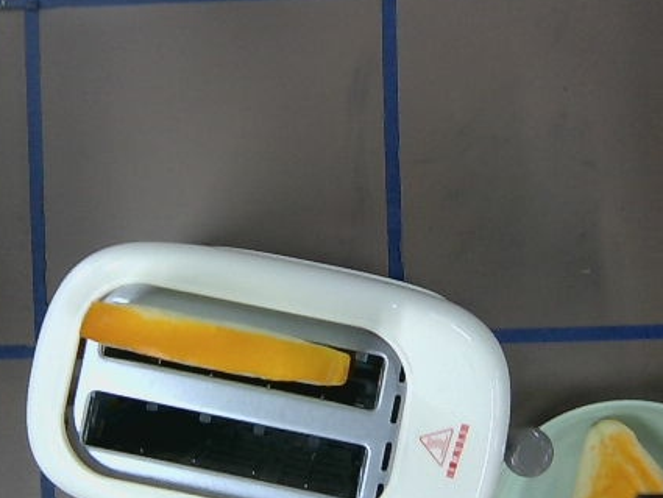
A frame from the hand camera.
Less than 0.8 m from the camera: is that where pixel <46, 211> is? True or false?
True.

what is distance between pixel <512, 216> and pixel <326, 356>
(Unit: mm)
246 mm.

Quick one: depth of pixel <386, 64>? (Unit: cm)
48.6 cm.

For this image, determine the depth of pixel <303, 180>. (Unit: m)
0.492 m.

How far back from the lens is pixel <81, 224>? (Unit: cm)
50.3 cm.

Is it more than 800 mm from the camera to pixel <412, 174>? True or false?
False.

